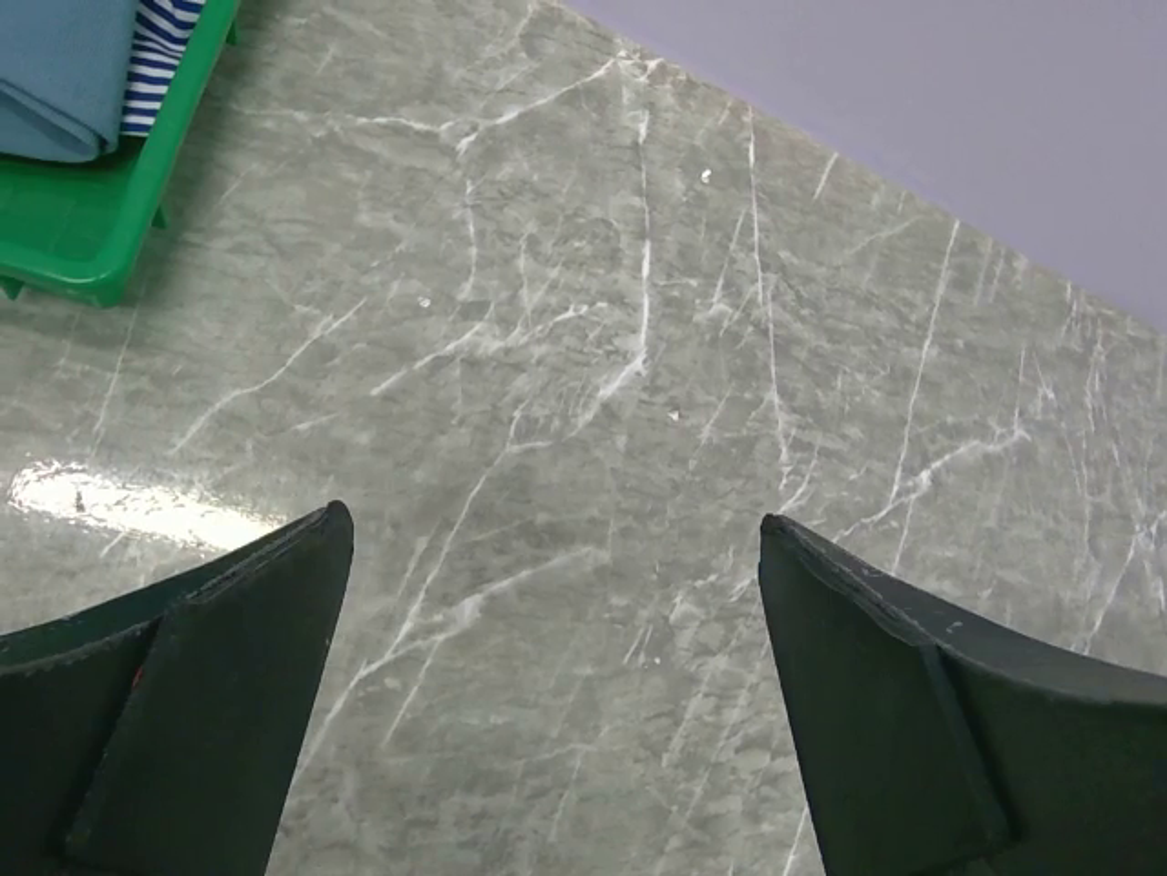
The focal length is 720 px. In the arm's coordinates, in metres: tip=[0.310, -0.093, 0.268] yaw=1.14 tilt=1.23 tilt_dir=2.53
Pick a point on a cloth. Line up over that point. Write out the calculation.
Cloth: at (62, 46)
Where the gripper would land: (354, 609)
Gap right in the image ≈ -0.164 m
Gap up in the image ≈ 0.243 m
Image right, in the arm's axes = (cos(yaw), sin(yaw)) = (cos(1.14), sin(1.14)) = (0.418, 0.909)
Image up, in the arm's axes = (-sin(yaw), cos(yaw)) = (-0.909, 0.418)
Move = gap right × image right + gap up × image up = -0.164 × (0.418, 0.909) + 0.243 × (-0.909, 0.418) = (-0.289, -0.048) m
Target = tip + move = (0.310, -0.093) + (-0.289, -0.048) = (0.021, -0.141) m
Length of the move = √((-0.289)² + (-0.048)²) = 0.293 m
Lined up before moving (within 0.02 m)? 0.293 ≥ 0.02, so no
